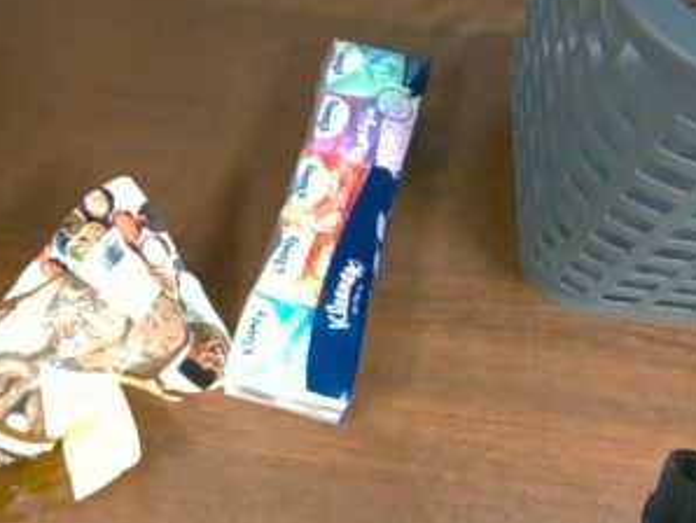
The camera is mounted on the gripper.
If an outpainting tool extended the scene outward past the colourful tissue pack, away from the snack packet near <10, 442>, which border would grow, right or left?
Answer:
right
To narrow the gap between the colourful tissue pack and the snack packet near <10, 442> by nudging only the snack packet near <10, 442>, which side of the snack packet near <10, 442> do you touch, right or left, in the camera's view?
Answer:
left
